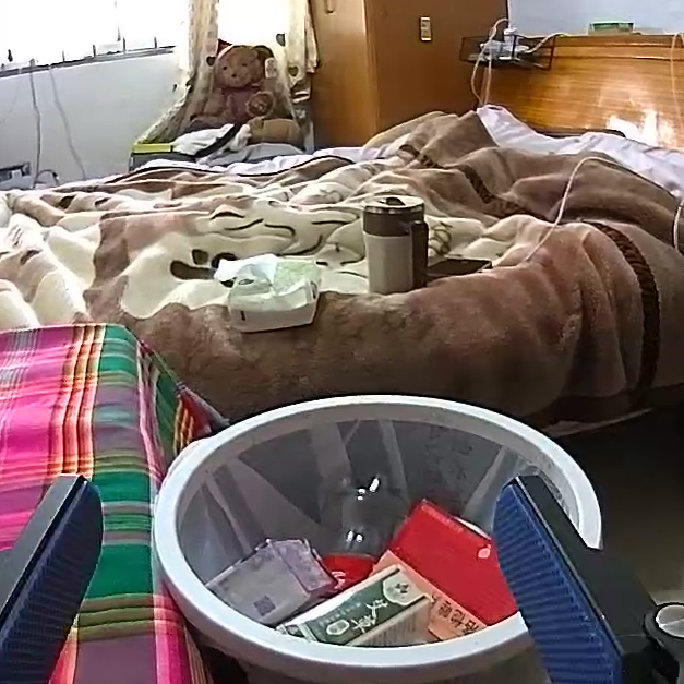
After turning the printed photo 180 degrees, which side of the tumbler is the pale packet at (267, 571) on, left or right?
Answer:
Right
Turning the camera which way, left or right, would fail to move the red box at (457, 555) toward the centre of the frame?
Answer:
Left
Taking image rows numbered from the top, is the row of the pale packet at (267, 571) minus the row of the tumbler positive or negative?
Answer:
Positive
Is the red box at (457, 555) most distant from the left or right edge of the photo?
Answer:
Left
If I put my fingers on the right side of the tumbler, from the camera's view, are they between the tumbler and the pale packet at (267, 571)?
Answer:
No
